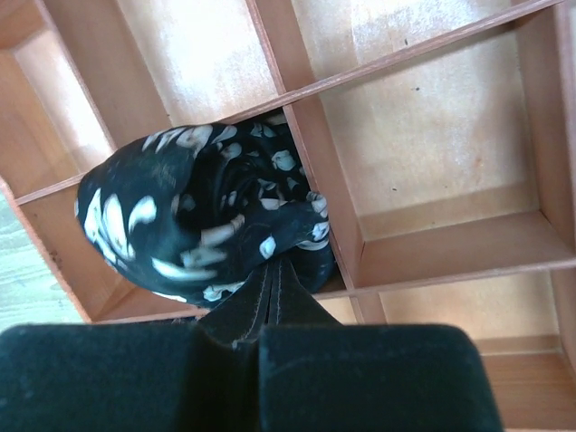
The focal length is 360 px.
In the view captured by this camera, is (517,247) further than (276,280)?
Yes

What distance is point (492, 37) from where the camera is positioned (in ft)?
0.461

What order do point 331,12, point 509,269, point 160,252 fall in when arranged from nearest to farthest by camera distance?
point 160,252
point 509,269
point 331,12

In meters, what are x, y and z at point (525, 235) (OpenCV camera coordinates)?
(0.096, 0.008, 0.141)

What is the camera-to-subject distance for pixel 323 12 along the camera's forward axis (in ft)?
0.510

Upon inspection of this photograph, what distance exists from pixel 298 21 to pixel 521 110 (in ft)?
0.341

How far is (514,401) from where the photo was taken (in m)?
0.168

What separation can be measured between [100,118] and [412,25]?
0.140 meters

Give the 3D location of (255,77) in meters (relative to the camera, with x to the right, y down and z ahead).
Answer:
(-0.016, -0.068, 0.176)

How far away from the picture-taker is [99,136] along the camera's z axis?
0.218m

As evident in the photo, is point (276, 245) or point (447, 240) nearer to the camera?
point (276, 245)

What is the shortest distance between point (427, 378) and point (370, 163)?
153mm

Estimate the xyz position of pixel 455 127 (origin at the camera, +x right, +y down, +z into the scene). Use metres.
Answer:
(0.075, -0.040, 0.157)

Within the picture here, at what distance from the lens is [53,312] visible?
31.1cm

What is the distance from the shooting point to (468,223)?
0.170m

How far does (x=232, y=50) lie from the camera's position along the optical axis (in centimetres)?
17.3

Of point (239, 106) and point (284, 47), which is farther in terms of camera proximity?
point (239, 106)

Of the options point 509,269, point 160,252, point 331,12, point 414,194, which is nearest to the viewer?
point 160,252

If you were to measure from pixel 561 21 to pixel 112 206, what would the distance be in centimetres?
15.2

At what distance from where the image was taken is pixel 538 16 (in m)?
0.119

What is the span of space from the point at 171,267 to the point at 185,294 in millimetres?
16

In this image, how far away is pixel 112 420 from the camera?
1.14 inches

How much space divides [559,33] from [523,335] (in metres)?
0.148
